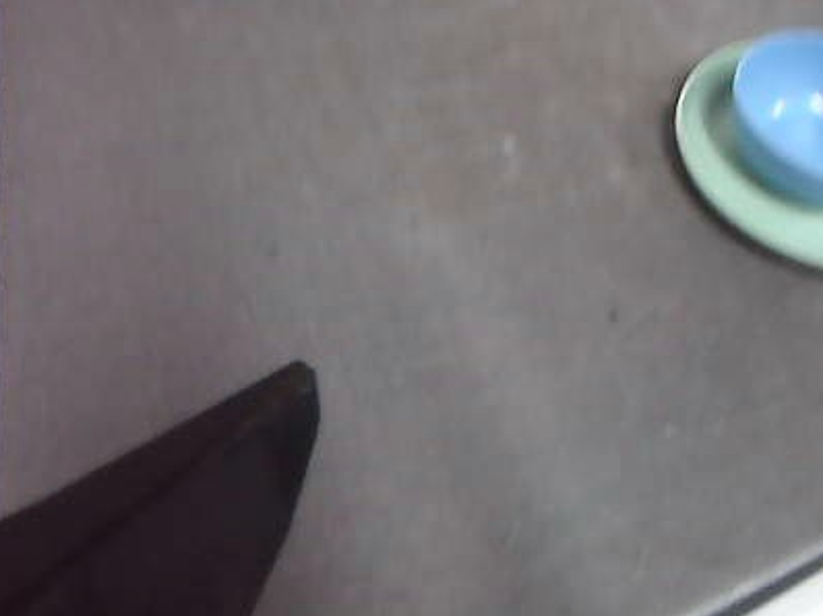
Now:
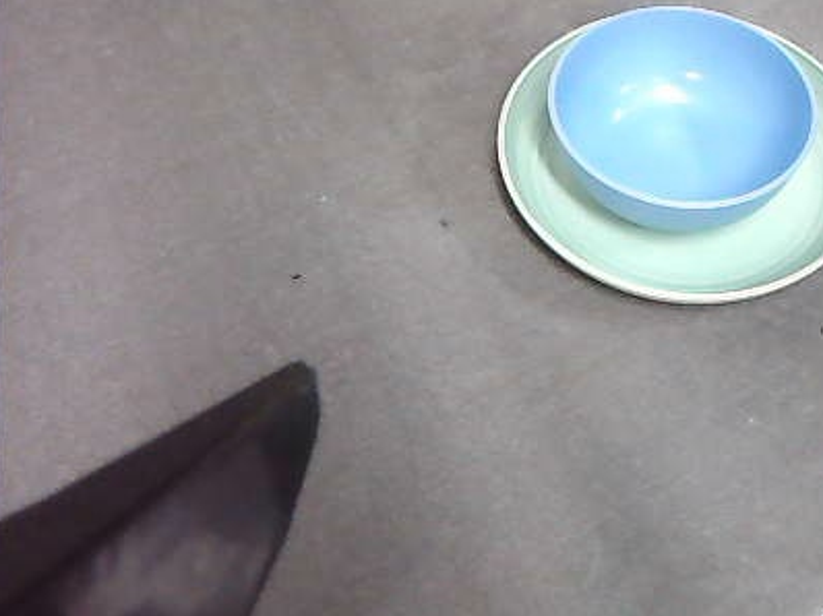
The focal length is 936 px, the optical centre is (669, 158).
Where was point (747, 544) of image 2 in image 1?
[650, 538]
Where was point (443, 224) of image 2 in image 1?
[412, 223]
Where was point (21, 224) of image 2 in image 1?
[21, 168]
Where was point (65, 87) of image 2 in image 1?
[77, 53]
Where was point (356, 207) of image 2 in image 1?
[334, 198]
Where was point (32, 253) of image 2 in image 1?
[27, 195]
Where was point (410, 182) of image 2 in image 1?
[386, 183]
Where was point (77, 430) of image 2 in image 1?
[50, 358]
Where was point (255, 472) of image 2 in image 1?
on the gripper
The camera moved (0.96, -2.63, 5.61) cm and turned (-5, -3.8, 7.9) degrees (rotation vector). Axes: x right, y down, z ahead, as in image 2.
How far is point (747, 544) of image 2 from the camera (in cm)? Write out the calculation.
In image 1: (650, 538)
Lens distortion: small
Without the rotation = (650, 538) rotated by (5, 3.8, -7.9) degrees = (757, 442)
Shift in y = 442 - 544 = -102 px
Pixels from centre = 442 - 158 = 284 px
Depth = (focal length * move down - pixels from centre * move ahead) / shift = (936 * (-2.63) - 284 * 5.61) / (-102) = (-2461.68 - 1593.24) / (-102) = -4054.92 / (-102) = 39.8 cm
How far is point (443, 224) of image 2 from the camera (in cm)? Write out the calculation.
In image 1: (412, 223)
Lens distortion: small
Without the rotation = (412, 223) rotated by (5, 3.8, -7.9) degrees = (484, 171)
Shift in y = 171 - 224 = -53 px
Pixels from centre = 171 - 158 = 13 px
Depth = (focal length * move down - pixels from centre * move ahead) / shift = (936 * (-2.63) - 13 * 5.61) / (-53) = (-2461.68 - 72.93) / (-53) = -2534.61 / (-53) = 47.8 cm
